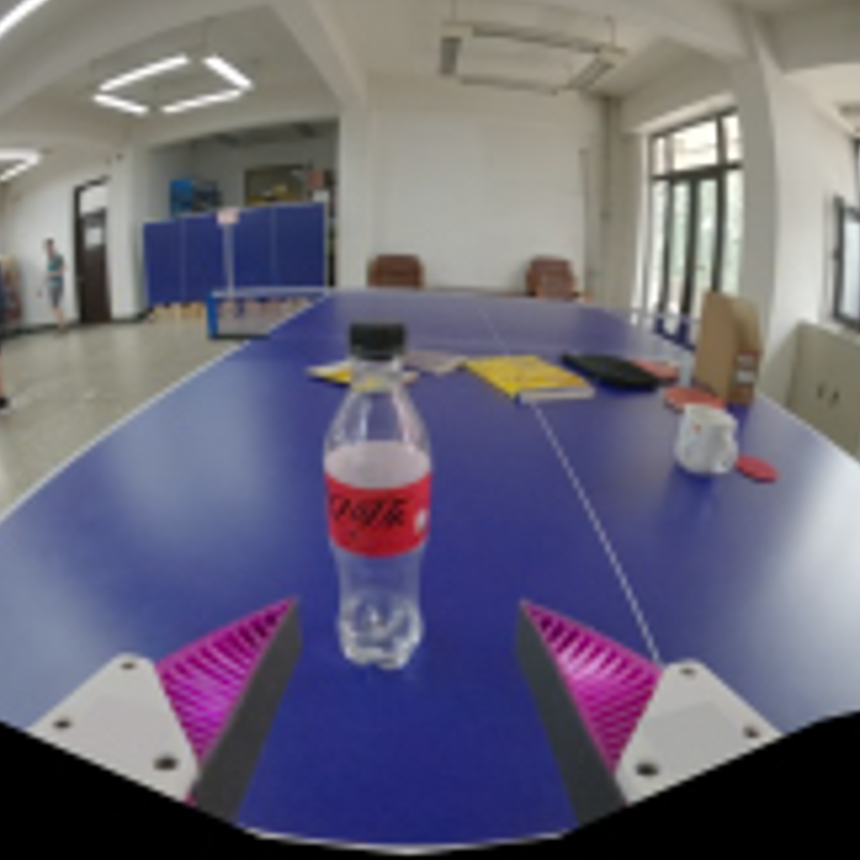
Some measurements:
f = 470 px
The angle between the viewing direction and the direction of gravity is 67 degrees.
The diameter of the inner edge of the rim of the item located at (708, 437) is 7.8 cm.
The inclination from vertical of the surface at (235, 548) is 90 degrees.
